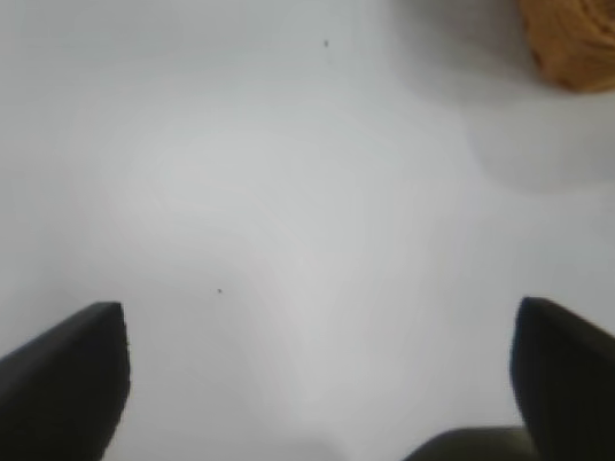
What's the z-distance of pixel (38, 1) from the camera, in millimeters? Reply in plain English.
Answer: The depth at pixel (38, 1) is 375 millimetres.
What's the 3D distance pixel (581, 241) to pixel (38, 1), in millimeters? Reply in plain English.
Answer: Straight-line distance, pixel (581, 241) to pixel (38, 1): 361 millimetres.
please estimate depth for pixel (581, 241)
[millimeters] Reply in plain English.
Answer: From the viewpoint of this photo, pixel (581, 241) is 344 millimetres away.
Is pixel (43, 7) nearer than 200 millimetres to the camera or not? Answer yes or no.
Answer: No
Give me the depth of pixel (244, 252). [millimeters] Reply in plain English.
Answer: The z-distance from the camera to pixel (244, 252) is 332 millimetres.
